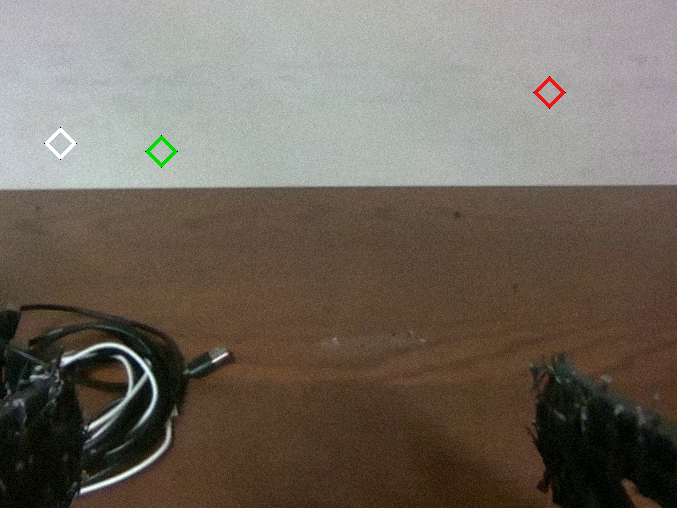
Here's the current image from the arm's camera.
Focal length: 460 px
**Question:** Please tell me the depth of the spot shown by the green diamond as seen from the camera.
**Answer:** 0.567 m.

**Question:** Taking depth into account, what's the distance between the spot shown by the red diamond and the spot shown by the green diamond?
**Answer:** 0.483 m.

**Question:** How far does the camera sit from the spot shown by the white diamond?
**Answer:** 0.551 m.

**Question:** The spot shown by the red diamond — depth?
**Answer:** 0.568 m.

